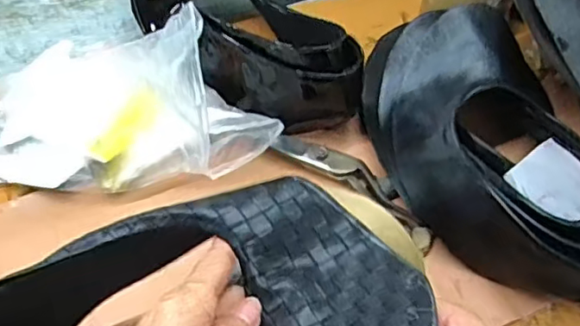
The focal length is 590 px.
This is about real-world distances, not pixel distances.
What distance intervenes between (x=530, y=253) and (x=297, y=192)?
0.553ft

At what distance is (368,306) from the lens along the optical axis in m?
0.27

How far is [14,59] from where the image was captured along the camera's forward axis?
1.821 ft

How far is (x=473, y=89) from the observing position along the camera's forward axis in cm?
45.5

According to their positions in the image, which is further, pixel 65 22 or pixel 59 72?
pixel 65 22

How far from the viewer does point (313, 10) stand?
0.61 m

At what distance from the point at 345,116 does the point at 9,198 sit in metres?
0.26

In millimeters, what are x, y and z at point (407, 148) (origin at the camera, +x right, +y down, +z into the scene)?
(89, -11, 445)

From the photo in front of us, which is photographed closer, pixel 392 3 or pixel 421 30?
pixel 421 30

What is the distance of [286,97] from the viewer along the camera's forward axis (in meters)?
0.50

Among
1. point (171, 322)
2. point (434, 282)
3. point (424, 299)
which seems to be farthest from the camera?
point (434, 282)

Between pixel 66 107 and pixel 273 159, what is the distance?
0.17 m

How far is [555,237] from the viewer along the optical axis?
36.5 cm

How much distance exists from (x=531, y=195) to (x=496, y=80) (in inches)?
4.24

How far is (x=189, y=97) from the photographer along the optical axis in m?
0.41

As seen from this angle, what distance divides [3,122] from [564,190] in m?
0.42

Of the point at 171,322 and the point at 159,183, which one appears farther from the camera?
the point at 159,183

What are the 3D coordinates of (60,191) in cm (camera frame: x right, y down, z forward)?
(-17.1, 2.1, 44.8)

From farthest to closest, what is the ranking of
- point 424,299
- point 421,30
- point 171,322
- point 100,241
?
point 421,30
point 100,241
point 424,299
point 171,322

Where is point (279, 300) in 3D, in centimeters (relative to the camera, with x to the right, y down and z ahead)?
(-0.5, 6.5, 28.2)

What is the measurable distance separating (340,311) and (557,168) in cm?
18.1

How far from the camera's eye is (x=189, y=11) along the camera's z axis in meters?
0.43

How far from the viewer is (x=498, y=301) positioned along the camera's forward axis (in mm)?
406
